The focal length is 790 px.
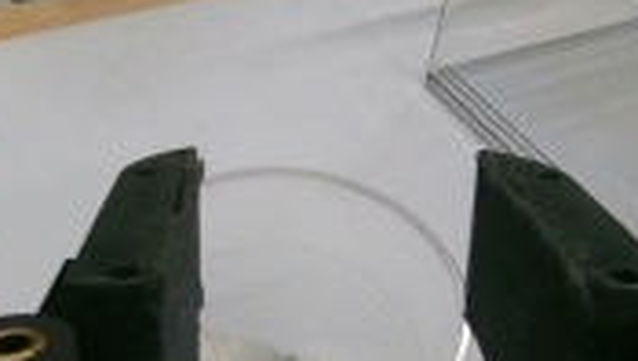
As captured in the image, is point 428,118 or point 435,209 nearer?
point 435,209

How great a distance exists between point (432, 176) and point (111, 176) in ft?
0.422

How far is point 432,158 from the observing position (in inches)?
13.11

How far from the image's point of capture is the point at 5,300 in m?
0.258

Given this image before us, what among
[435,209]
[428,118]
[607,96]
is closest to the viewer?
[607,96]

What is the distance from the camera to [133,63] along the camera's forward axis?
0.362 m

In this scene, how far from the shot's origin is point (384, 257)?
17.5cm

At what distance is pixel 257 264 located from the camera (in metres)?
0.186

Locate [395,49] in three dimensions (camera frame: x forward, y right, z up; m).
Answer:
(0.391, 0.037, 0.064)

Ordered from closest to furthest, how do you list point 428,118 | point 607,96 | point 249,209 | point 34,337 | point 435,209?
point 34,337 < point 249,209 < point 607,96 < point 435,209 < point 428,118

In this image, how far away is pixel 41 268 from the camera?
0.270m

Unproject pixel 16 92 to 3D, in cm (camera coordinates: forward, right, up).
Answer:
(33.8, -13.3, 3.8)

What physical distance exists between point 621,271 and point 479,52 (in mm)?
263

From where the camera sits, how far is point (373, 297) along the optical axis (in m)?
0.180

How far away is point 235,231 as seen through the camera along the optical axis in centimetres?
18.0

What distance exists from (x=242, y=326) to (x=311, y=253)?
1.12 inches

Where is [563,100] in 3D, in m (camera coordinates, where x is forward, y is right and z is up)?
(0.298, 0.089, 0.030)

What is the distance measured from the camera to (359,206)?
0.174 meters

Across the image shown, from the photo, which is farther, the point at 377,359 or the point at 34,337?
the point at 377,359

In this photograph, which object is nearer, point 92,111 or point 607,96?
point 607,96

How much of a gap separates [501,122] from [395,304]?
6.78 inches

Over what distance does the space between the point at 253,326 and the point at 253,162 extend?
0.434 ft

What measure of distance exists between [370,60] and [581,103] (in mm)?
119
